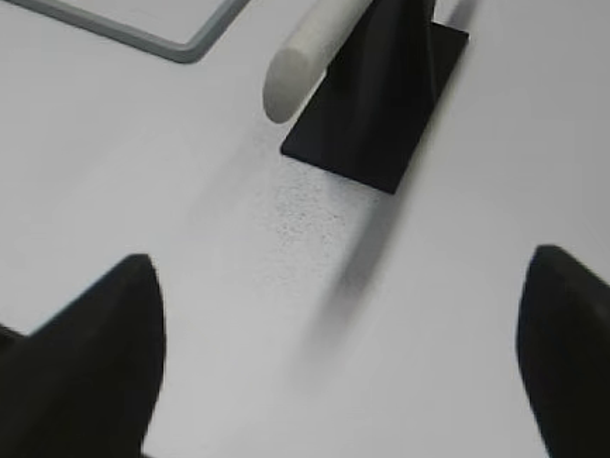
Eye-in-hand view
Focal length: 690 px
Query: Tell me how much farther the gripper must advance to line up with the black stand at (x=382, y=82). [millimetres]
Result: Approx. 293 mm
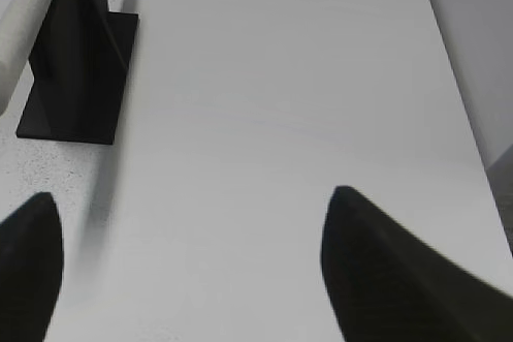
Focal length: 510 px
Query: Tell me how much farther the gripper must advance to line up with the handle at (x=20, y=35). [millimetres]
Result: Approx. 178 mm
